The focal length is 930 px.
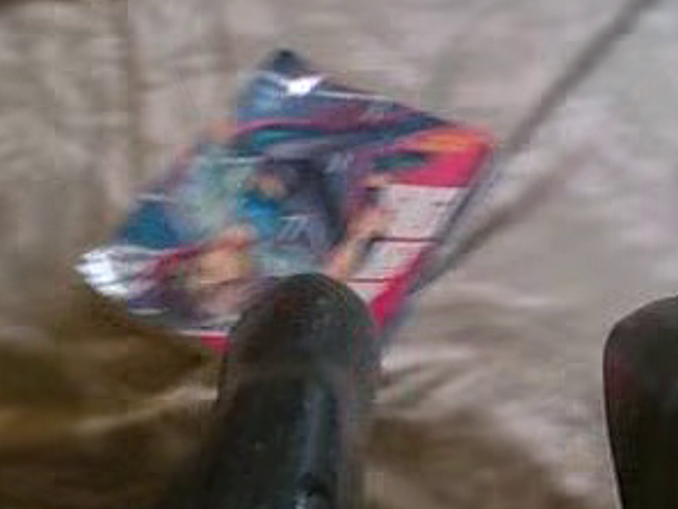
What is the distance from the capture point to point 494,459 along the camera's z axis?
0.425 metres

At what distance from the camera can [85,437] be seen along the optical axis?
0.464m

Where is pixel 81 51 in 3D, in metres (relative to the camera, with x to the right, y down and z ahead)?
(-0.159, -0.125, 0.594)

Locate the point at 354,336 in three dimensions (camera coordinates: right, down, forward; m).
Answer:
(0.002, 0.008, 0.096)

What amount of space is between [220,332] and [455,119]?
21.7cm

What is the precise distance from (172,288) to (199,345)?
0.035m

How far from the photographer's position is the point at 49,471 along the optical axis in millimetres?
482

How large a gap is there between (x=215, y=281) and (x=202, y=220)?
0.042m

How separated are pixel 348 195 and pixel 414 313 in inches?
3.37

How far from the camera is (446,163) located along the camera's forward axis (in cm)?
53.6

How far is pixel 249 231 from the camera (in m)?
0.498

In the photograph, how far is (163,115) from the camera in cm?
56.2

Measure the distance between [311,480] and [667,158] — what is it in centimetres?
53.7

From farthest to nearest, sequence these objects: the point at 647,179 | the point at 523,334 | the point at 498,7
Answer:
1. the point at 498,7
2. the point at 647,179
3. the point at 523,334

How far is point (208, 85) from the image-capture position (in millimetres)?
581

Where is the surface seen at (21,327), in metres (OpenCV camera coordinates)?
(-0.159, 0.037, 0.481)

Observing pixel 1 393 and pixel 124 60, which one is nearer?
pixel 1 393

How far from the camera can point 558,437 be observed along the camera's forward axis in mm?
428

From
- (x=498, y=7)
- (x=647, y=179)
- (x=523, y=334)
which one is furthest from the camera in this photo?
(x=498, y=7)

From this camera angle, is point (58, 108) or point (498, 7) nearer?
point (58, 108)

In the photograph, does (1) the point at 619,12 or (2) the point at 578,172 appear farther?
(1) the point at 619,12

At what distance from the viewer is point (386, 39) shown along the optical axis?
2.049 feet

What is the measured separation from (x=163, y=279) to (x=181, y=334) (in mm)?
34
